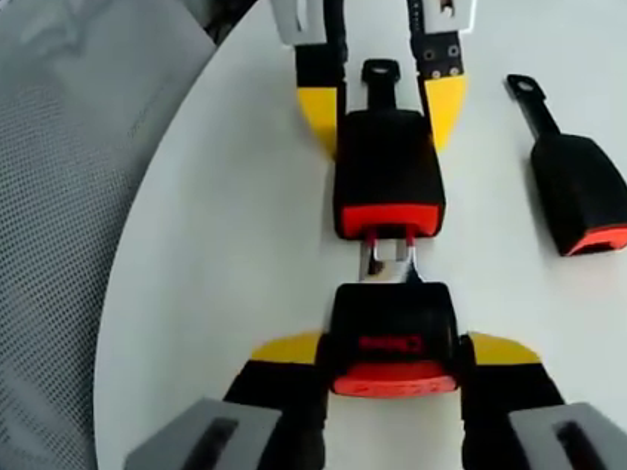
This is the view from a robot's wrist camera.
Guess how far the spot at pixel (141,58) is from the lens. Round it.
9 inches
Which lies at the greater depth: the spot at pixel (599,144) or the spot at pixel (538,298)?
the spot at pixel (599,144)
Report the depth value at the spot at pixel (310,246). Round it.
6 inches
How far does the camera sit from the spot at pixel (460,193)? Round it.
6 inches
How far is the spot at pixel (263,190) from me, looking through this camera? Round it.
7 inches
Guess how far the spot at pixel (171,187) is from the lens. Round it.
8 inches
